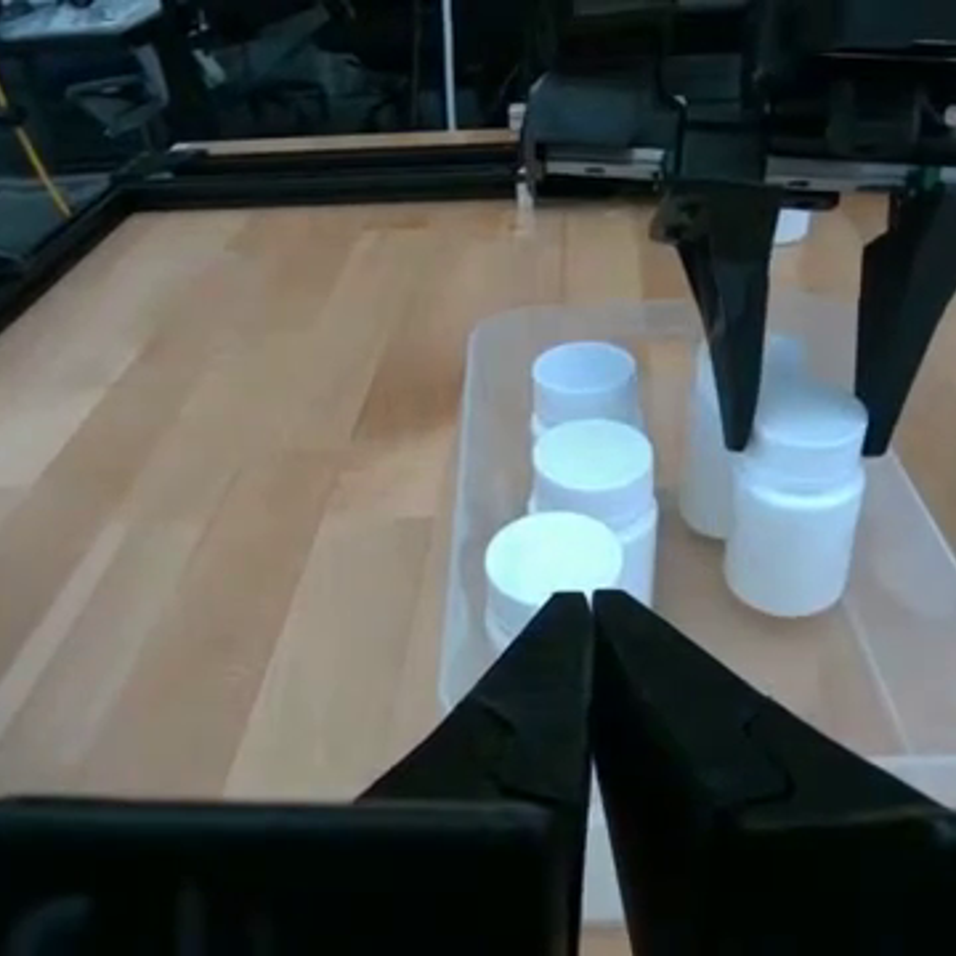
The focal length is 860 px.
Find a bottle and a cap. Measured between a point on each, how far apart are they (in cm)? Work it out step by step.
Bottle: at (800, 481), depth: about 25.2 cm
Cap: at (593, 455), depth: about 25.8 cm
Offset in the image plane: about 6.1 cm
Depth offset = 25.8 - 25.2 = 0.6 cm
Straight-line distance = sqrt(offset in the image plane^2 + depth offset^2) = sqrt(6.1^2 + 0.6^2) = 6.1 cm
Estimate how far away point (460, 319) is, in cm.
49.1
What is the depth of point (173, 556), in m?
0.35
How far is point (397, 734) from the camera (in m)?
0.27
